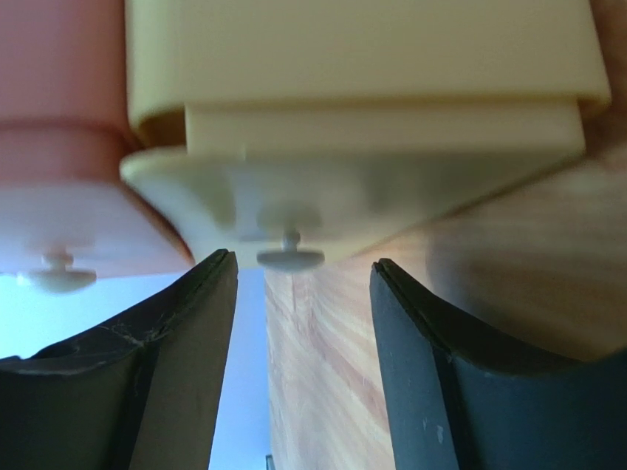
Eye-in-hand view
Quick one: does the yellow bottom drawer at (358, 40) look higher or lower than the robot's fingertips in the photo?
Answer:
higher
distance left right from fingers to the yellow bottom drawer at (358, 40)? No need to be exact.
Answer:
right 0.01 meters
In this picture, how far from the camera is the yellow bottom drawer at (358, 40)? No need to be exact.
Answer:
0.07 meters
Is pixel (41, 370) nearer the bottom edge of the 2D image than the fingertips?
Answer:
yes
